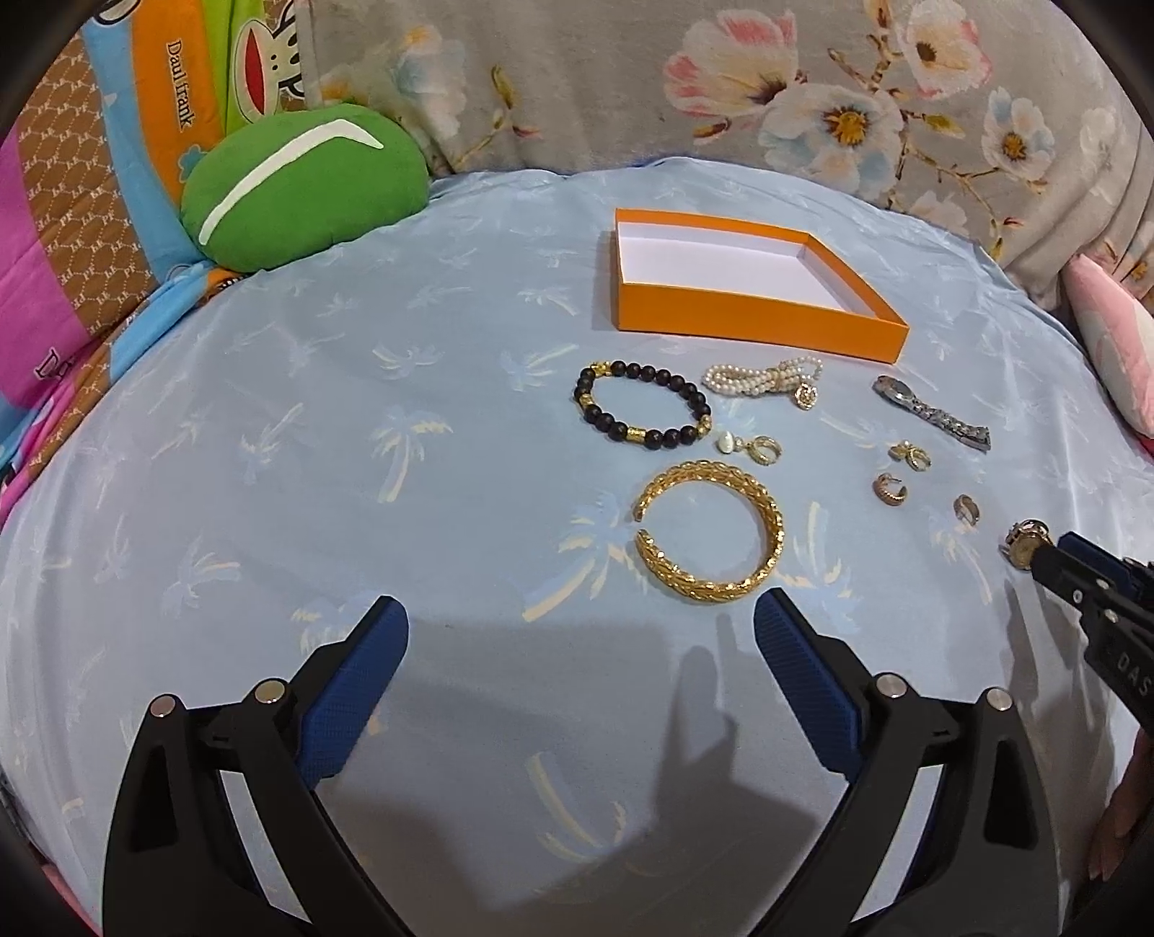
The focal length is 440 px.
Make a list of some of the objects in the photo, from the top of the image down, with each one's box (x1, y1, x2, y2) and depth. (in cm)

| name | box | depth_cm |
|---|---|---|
| green pillow | [181, 104, 428, 272] | 37.3 |
| orange box | [614, 208, 909, 363] | 33.1 |
| pearl bracelet | [702, 355, 822, 410] | 21.5 |
| black bead bracelet | [573, 360, 712, 450] | 19.6 |
| gold bangle | [633, 460, 784, 603] | 14.6 |

